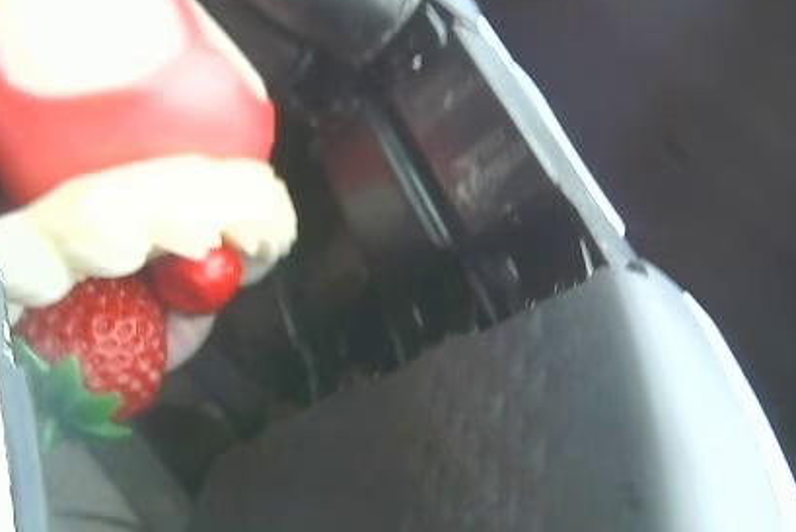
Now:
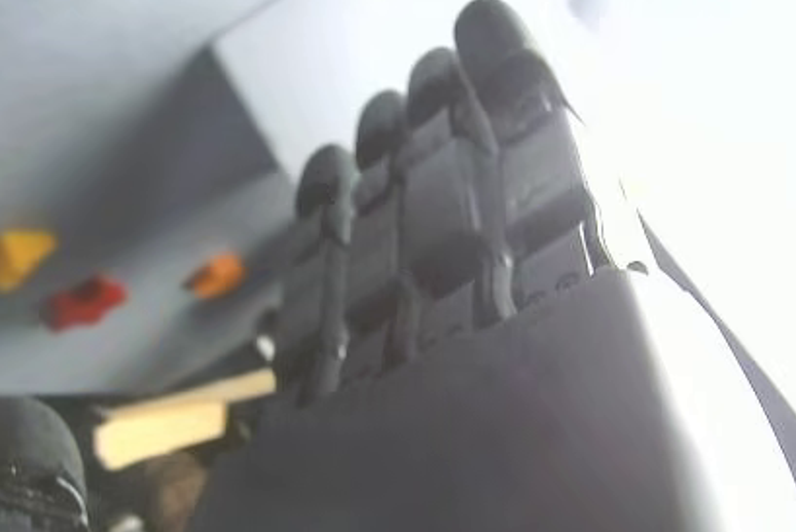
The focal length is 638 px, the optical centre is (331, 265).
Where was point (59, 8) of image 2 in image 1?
out of view
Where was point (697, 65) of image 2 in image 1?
out of view
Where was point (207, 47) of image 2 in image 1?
out of view
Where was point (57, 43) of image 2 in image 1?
out of view
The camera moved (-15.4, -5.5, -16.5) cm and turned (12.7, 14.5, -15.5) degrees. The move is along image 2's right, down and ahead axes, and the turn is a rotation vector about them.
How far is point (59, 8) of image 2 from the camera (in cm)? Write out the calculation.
Same point in image 1: out of view, so can't triangulate
Depth ≈ 25.3 cm
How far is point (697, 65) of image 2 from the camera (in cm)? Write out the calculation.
Same point in image 1: out of view, so can't triangulate
Depth ≈ 43.0 cm
